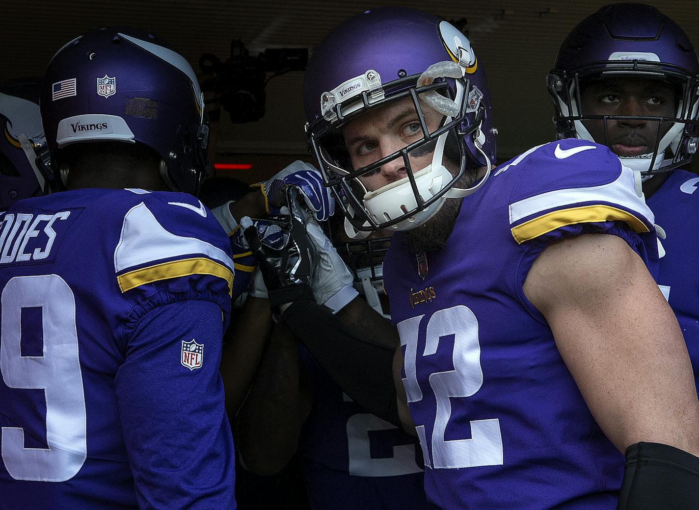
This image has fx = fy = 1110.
Looking at the purple football helmet at (381,82), how wide is it? [feet] Approx. 0.7 feet.
Quick one: depth of the white chin cup at (405,197)? [feet] Approx. 4.3 feet.
Compared to 0.1 feet, is the black football glove at (282,252) wider? Yep.
